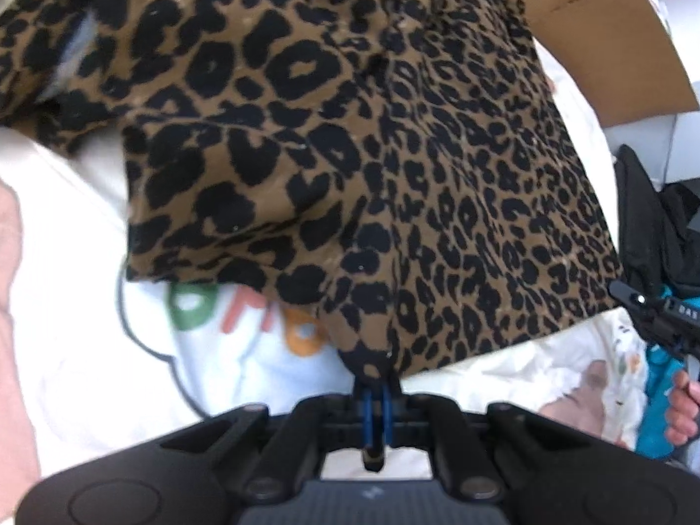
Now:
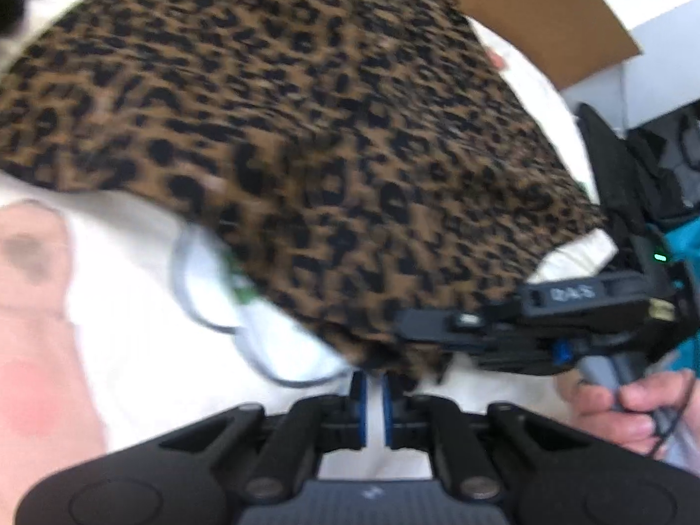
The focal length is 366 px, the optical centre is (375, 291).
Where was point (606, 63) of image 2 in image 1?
[660, 110]
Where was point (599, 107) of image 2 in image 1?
[641, 153]
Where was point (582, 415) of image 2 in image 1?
out of view
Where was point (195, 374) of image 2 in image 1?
[118, 397]
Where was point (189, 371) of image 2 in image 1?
[112, 392]
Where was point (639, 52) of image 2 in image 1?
[697, 108]
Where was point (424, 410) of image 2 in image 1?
on the gripper
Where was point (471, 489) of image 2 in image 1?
on the gripper
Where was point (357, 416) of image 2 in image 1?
on the gripper
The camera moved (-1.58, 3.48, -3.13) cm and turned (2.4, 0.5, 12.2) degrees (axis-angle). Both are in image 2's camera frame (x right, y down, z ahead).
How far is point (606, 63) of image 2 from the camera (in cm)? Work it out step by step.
Match in image 1: (660, 110)
Lens distortion: too large to triangulate
Depth by eye ≈ 48.4 cm
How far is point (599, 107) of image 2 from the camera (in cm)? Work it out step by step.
Match in image 1: (641, 153)
Lens distortion: too large to triangulate
Depth by eye ≈ 62.8 cm
